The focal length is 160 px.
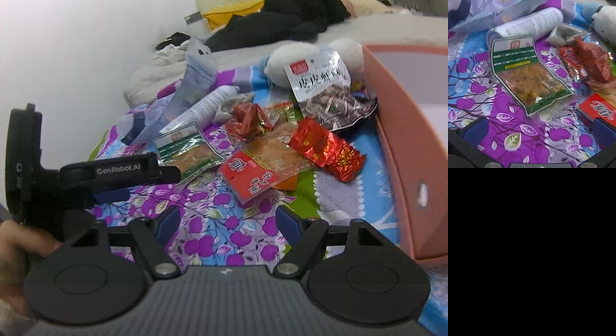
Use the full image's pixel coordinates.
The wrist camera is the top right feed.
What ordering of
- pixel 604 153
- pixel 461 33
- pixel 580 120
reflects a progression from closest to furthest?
pixel 604 153, pixel 580 120, pixel 461 33

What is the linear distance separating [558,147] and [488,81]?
0.452 feet

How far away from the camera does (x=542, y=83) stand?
25.0cm

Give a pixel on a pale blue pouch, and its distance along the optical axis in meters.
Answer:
[520,1], 0.260 meters

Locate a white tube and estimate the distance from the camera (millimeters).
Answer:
(528, 25), 288 millimeters

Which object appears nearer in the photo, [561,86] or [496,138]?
[496,138]

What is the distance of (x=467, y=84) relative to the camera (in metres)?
0.224

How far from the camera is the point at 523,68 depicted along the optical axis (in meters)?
0.266

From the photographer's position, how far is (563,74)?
289 millimetres

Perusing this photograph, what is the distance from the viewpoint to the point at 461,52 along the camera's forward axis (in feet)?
0.837

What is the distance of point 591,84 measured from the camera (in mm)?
276

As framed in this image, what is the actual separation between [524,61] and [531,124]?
11.8cm

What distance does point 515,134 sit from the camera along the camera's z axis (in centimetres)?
19.0

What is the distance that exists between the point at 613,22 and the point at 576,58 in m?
0.147

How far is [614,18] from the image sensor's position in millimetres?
335

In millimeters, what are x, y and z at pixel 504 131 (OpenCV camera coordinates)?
(-33, 57, 190)

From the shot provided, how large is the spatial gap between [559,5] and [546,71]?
233mm

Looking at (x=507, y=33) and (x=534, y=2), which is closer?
(x=507, y=33)

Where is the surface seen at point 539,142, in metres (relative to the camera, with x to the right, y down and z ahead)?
(0.008, 0.072, 0.191)
